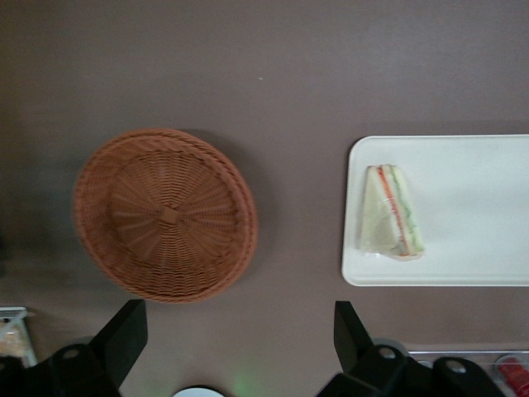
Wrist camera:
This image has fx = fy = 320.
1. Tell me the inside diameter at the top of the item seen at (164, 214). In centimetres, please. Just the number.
27.3
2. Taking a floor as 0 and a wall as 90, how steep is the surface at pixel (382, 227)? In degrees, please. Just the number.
77
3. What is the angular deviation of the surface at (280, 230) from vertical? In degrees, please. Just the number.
90
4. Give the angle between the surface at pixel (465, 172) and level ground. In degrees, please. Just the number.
0
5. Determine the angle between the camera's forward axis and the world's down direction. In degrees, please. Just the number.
18
